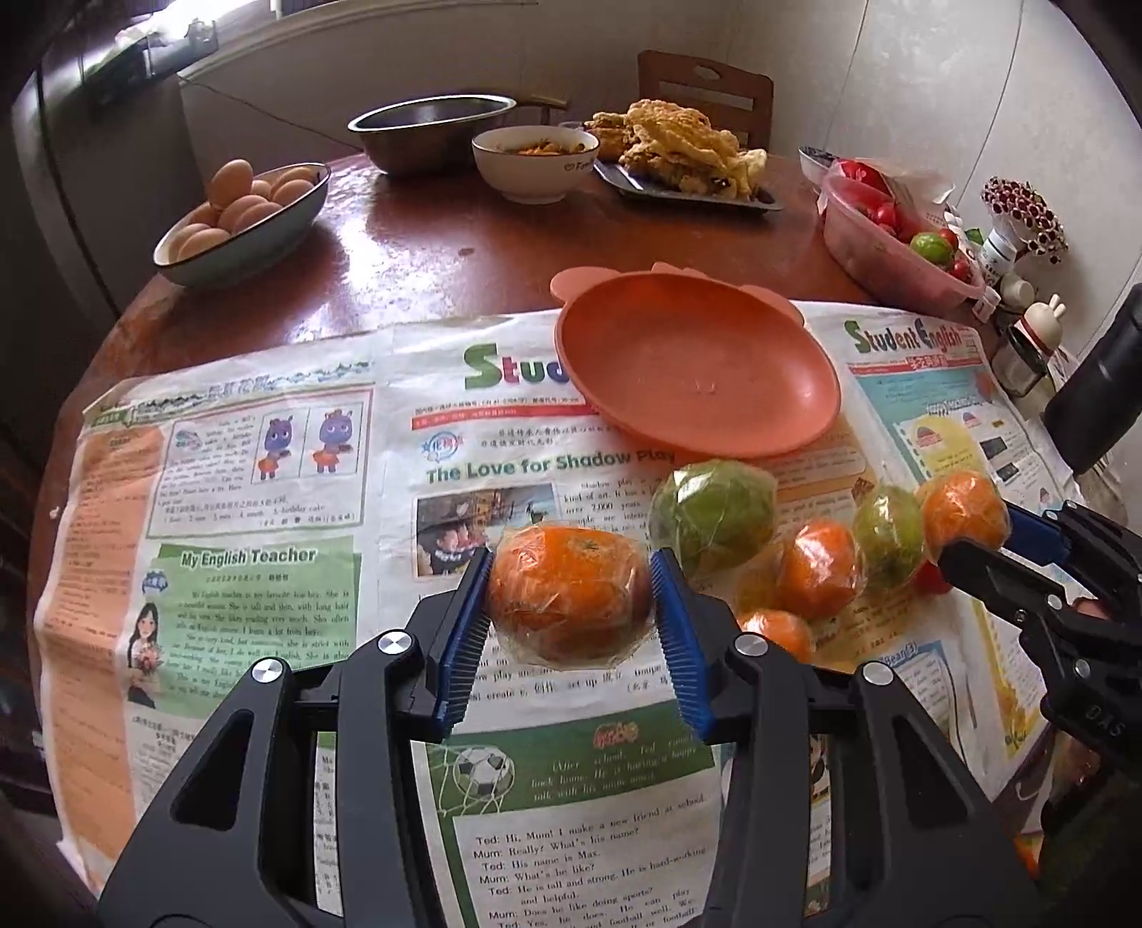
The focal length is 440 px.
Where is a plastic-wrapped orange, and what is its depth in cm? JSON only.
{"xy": [569, 594], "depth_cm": 9.3}
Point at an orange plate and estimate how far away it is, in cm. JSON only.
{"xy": [687, 362], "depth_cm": 23.7}
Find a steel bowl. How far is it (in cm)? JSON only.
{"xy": [414, 136], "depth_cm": 31.7}
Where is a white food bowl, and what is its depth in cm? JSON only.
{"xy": [525, 178], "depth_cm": 31.0}
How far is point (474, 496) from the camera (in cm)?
18.3
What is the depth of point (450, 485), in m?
0.185
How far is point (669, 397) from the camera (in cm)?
22.1
